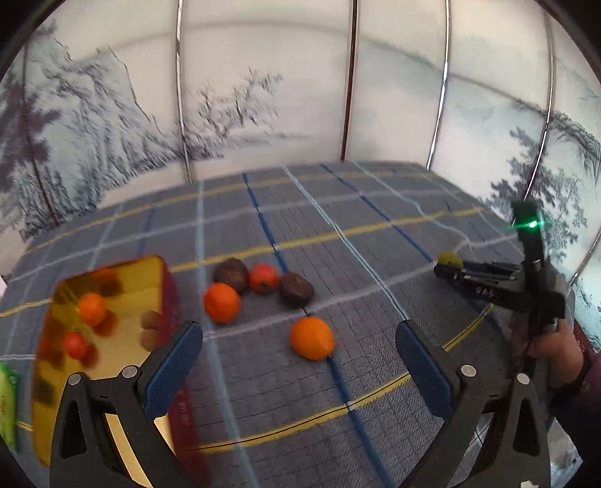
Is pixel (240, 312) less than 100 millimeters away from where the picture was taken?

No.

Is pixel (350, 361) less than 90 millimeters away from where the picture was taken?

No.

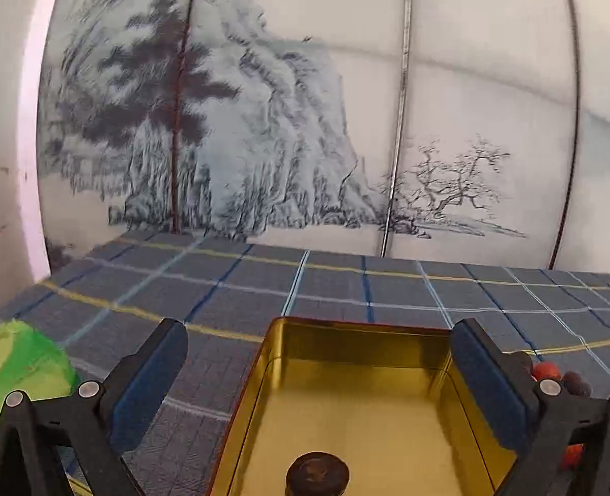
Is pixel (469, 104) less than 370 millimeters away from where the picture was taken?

No.

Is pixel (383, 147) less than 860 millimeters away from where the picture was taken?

Yes.

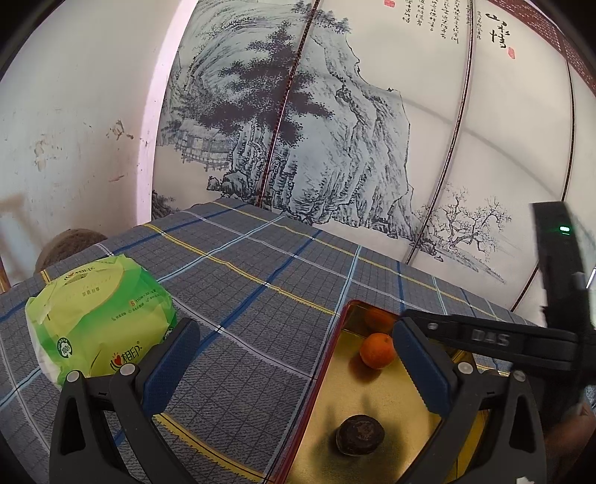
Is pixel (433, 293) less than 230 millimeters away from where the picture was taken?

No.

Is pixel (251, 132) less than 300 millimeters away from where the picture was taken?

No.

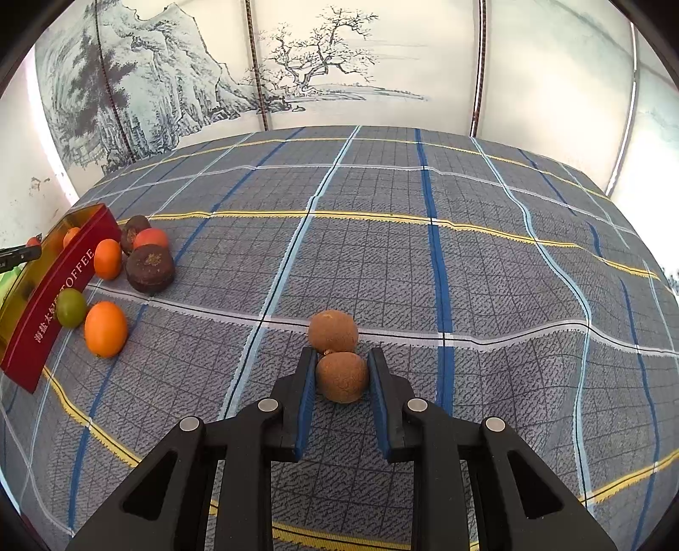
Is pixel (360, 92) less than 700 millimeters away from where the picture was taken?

Yes.

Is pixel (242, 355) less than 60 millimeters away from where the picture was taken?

No.

